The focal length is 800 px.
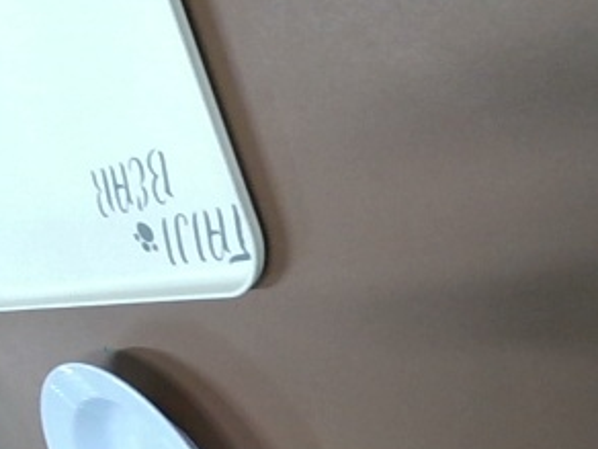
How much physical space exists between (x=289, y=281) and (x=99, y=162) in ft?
0.496

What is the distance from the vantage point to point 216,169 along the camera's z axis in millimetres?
417

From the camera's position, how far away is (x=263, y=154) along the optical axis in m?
0.395

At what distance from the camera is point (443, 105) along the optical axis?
0.317 m

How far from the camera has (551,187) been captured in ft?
0.973

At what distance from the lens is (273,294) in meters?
0.428

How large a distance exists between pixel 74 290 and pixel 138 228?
0.111 m

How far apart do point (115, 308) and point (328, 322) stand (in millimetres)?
200

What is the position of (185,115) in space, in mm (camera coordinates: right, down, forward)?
(-58, -55, 419)

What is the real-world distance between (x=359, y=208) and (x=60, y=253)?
10.87 inches

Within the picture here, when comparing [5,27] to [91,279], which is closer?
[5,27]

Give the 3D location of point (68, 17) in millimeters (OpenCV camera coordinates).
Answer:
(-127, -113, 454)

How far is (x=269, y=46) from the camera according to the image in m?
0.367

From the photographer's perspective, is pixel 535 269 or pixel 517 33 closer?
pixel 517 33

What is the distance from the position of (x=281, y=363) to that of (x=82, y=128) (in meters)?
0.185

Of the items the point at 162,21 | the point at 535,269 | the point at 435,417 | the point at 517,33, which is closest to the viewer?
the point at 517,33

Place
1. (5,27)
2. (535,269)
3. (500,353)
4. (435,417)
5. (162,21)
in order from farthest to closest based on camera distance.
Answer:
(5,27), (162,21), (435,417), (500,353), (535,269)

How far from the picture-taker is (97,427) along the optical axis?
0.593 metres

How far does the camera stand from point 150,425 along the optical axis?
1.777 feet

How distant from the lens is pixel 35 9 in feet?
1.548

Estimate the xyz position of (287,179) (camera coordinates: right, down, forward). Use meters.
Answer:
(-0.005, -0.021, 0.389)

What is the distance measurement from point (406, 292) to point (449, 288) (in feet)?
0.080

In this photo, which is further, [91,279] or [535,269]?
[91,279]
